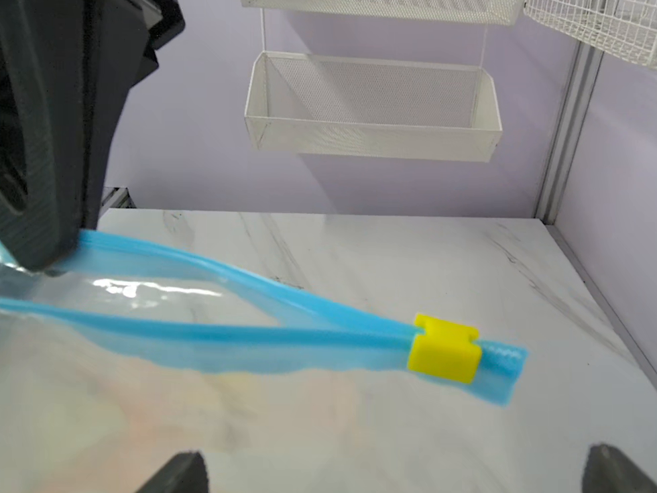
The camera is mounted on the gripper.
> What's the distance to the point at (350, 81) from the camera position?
648 millimeters.
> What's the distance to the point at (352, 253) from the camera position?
659 millimeters.
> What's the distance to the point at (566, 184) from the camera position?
711 millimeters.
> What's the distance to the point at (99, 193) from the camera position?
139 millimeters.
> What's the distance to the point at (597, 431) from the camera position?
419 millimeters.
